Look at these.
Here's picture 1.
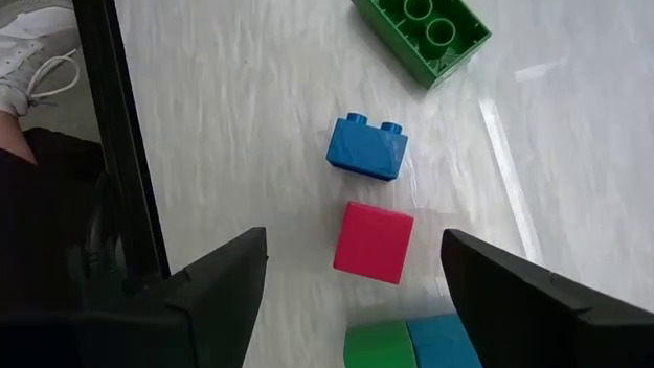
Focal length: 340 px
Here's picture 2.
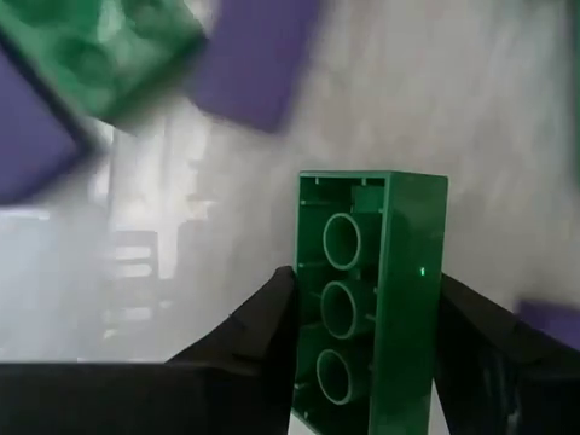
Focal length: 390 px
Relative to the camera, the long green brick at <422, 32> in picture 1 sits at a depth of 15.9 cm.
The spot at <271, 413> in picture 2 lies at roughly 6.8 cm from the camera.
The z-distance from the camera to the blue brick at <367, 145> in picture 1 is 14.4 cm.
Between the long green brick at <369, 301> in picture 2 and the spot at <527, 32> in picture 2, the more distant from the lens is the spot at <527, 32> in picture 2.
